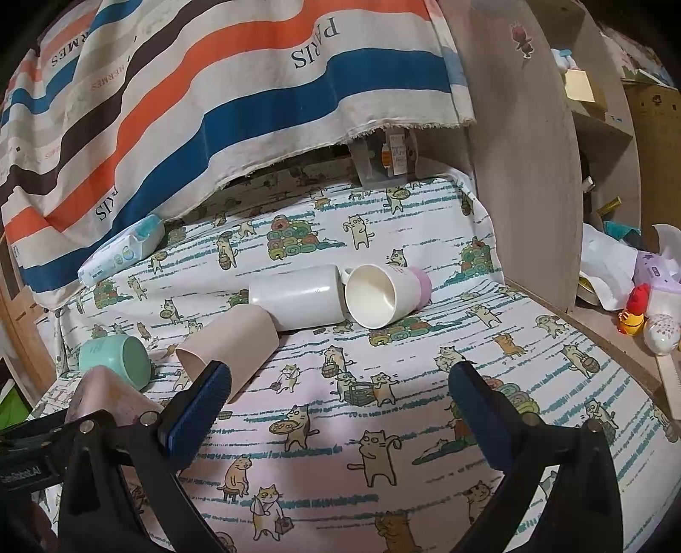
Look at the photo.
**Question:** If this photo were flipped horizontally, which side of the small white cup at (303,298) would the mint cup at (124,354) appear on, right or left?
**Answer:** right

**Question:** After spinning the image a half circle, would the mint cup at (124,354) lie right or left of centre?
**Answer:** right

